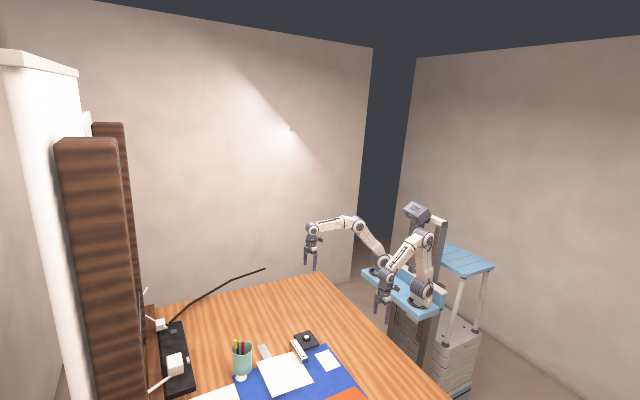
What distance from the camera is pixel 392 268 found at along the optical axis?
1.59 m

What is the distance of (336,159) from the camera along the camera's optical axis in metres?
3.35

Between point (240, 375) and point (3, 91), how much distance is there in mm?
2130

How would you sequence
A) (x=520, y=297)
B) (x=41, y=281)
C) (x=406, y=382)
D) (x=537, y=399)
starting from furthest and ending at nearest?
(x=520, y=297)
(x=537, y=399)
(x=41, y=281)
(x=406, y=382)

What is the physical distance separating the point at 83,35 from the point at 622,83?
356.4 centimetres

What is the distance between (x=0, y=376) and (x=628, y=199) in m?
3.72

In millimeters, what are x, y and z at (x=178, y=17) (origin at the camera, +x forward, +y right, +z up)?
(2332, -1023, 1319)

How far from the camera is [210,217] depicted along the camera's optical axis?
2872mm

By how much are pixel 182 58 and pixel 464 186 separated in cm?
278.1

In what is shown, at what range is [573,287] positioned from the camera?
2.49 m

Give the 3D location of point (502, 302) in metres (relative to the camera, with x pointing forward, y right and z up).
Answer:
(3.011, 1.703, -0.957)

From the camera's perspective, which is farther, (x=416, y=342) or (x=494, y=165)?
(x=494, y=165)

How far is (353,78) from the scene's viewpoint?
3171 mm

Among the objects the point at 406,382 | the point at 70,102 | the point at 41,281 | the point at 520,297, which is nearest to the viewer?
the point at 70,102

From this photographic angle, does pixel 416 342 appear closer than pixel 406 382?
No

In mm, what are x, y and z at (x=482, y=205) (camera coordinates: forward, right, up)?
(3098, 1561, -53)

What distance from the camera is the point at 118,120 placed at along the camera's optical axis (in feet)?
7.66

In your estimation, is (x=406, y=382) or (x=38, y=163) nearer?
(x=38, y=163)

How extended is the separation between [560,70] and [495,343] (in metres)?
2.41

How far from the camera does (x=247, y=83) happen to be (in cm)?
269.7

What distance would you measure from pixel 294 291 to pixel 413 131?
2418mm

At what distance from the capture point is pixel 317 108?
3.08 m

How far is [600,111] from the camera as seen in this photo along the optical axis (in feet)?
7.39
